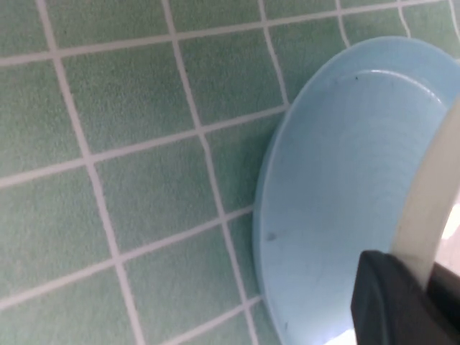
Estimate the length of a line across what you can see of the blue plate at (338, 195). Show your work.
Physical size ≈ 14.0 cm
Edge pixels: (273, 323), (401, 37)
Size in the image = √((401 - 273)² + (323 - 37)²) = 313 px
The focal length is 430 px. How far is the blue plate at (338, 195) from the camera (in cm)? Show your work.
Distance from the camera = focal length × physical size / size in the image = 430 × 14.0 / 313 = 19.2 cm
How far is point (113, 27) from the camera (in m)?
0.15
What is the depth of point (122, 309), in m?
0.15
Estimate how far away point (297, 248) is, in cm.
17.9
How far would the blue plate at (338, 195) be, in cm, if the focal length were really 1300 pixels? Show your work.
Distance from the camera = focal length × physical size / size in the image = 1300 × 14.0 / 313 = 58.1 cm
